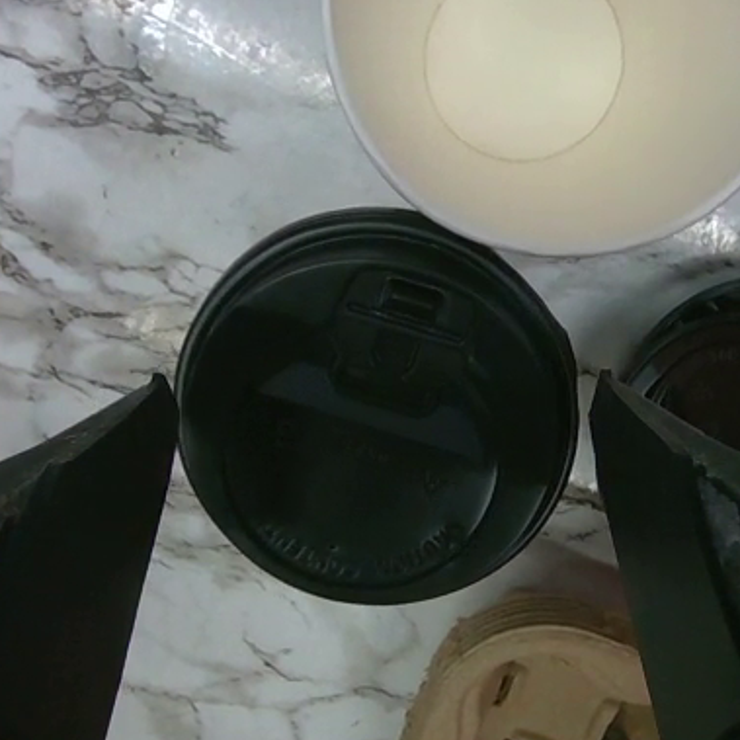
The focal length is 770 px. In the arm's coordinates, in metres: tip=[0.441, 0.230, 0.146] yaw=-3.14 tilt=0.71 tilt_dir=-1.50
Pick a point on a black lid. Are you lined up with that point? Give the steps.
Black lid: at (379, 405)
Where the gripper would land, going straight down: (382, 401)
Offset right in the picture ≈ 0.000 m
Offset up in the picture ≈ -0.001 m
Picture right, in the arm's axes = (cos(yaw), sin(yaw)) = (cos(-3.14), sin(-3.14)) = (-1.000, -0.002)
Picture up, in the arm's axes = (-sin(yaw), cos(yaw)) = (0.002, -1.000)
Move = offset right × picture right + offset up × picture up = 0.000 × (-1.000, -0.002) + (-0.001) × (0.002, -1.000) = (0.000, 0.001) m
New position = tip + move = (0.441, 0.230) + (0.000, 0.001) = (0.441, 0.231) m
Distance to move = √(0.000² + 0.001²) = 0.001 m
Lined up (within 0.02 m)? 0.001 < 0.02, so yes
